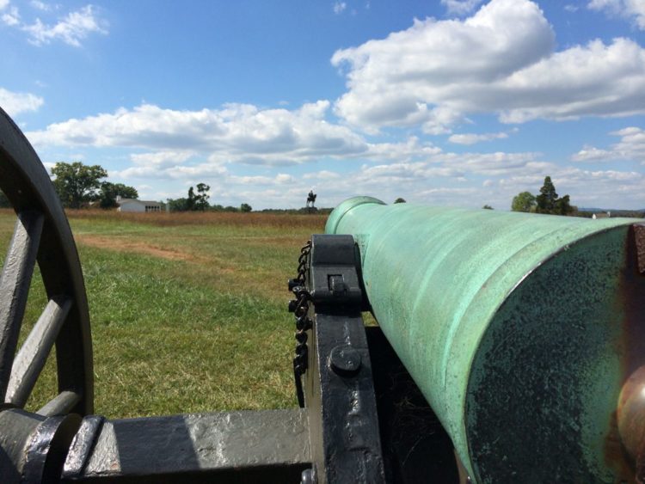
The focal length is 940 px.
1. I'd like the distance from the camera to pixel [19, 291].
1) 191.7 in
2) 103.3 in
2
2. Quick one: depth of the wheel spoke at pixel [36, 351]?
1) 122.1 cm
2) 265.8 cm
2
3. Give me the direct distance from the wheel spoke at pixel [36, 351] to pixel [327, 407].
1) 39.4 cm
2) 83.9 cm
2
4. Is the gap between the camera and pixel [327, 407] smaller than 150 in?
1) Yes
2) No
1
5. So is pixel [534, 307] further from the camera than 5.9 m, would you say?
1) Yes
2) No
2
